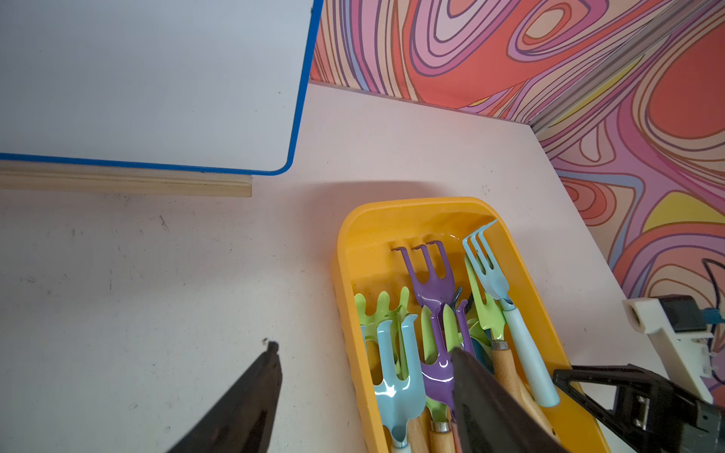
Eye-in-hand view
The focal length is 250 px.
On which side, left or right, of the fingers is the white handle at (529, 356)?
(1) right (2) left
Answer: (1) right
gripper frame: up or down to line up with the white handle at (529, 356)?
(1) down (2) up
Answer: (1) down
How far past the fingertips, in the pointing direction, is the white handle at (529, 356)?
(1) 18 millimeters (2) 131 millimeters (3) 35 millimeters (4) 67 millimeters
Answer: (2) 131 millimeters
